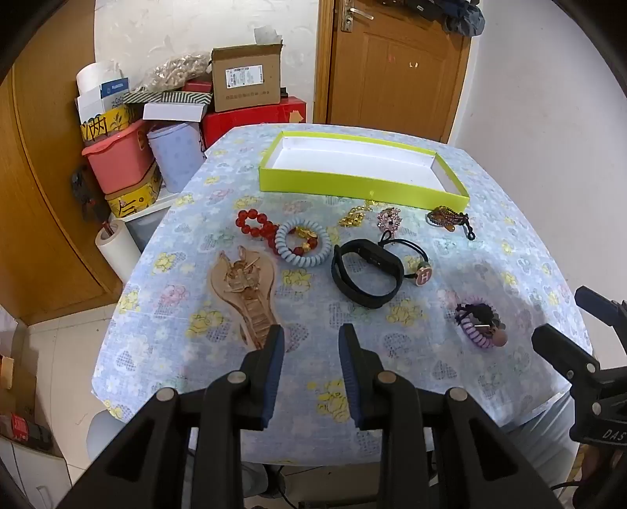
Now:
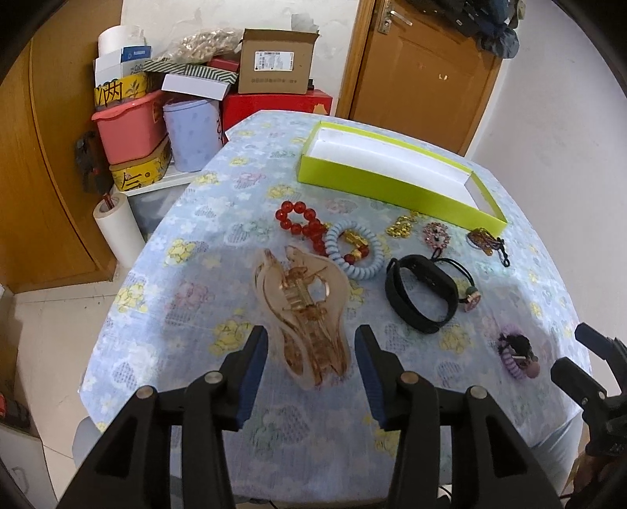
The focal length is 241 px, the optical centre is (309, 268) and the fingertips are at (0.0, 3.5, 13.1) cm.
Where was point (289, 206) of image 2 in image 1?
[244, 214]
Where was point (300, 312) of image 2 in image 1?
[239, 293]
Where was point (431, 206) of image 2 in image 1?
[387, 193]
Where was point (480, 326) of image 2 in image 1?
[435, 299]
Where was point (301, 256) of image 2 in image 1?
[244, 252]
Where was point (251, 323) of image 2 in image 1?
[217, 311]
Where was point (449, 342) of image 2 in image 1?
[397, 315]
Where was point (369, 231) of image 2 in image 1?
[317, 224]
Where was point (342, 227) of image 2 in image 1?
[290, 225]
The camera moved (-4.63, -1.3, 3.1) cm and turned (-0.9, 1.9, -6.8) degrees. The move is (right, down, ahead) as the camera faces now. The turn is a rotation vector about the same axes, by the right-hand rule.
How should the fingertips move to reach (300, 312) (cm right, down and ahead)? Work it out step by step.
In image 1: (239, 293)
Lens distortion: small
Corrected for the turn = (239, 293) rotated by (0.9, -1.9, 6.8) degrees = (228, 280)
Parallax in x = 228 - 300 = -72 px
Pixels from centre = 228 - 309 = -81 px
Depth = (focal length × move right - pixels from centre × move ahead) / parallax = (241 × (-4.63) - (-81) × 3.1) / (-72) = (-1115.83 - (-251.1)) / (-72) = -864.73 / (-72) = 12.0 cm
Right of the camera = (x - centre x) × depth / focal length = (300 - 309) × 12.0 / 241 = -0.4 cm
Down from the camera = (y - centre y) × depth / focal length = (312 - 268) × 12.0 / 241 = 2.2 cm
Offset = (right, down, depth) - fingertips = (-0.4, 2.2, 12.0) - (0.0, 3.5, 13.1) = (-0.4, -1.3, -1.1) cm
Between the fingers? maybe
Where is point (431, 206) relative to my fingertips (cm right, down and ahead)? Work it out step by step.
In image 1: (387, 193)
Lens distortion: too large to triangulate
Depth by eye ≈ 25.0 cm
Right of the camera ≈ 14.2 cm
Down from the camera ≈ -7.3 cm
Offset = (right, down, depth) - fingertips = (14.2, -7.3, 25.0) - (0.0, 3.5, 13.1) = (14.2, -10.8, 11.9) cm
Between the fingers? no
